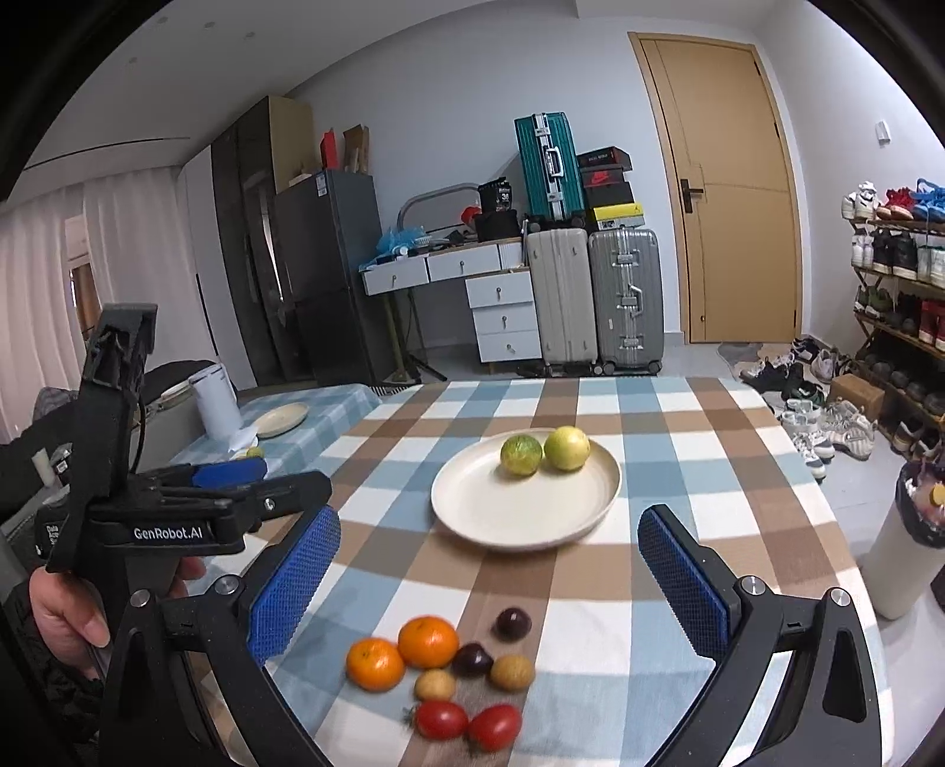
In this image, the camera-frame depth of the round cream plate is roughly 37 centimetres.
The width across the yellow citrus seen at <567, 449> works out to 5 centimetres.
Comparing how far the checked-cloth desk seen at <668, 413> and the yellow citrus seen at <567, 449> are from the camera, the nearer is the yellow citrus.
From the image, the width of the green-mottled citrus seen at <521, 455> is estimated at 5 centimetres.
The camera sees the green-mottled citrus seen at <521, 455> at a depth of 39 centimetres.
